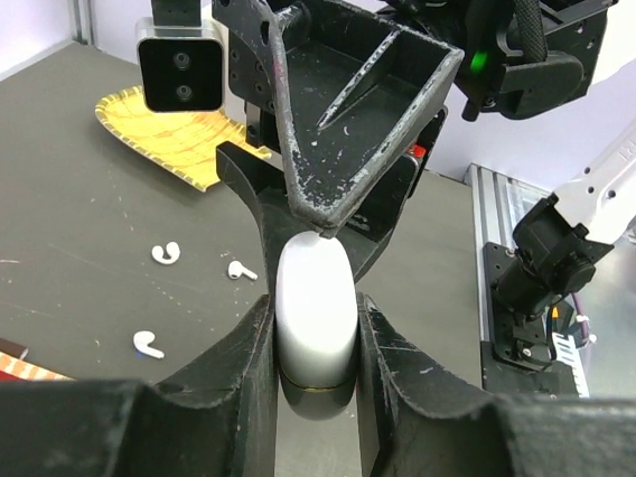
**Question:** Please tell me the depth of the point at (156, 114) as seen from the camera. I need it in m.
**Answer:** That's 0.629 metres.

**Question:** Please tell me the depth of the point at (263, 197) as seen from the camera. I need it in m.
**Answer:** That's 0.200 metres.

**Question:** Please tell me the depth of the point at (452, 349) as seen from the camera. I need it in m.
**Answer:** That's 0.487 metres.

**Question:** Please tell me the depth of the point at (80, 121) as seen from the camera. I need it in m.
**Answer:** That's 0.588 metres.

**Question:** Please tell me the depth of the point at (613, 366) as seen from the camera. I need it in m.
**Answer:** That's 0.533 metres.

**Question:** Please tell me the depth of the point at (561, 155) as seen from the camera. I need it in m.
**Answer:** That's 0.750 metres.

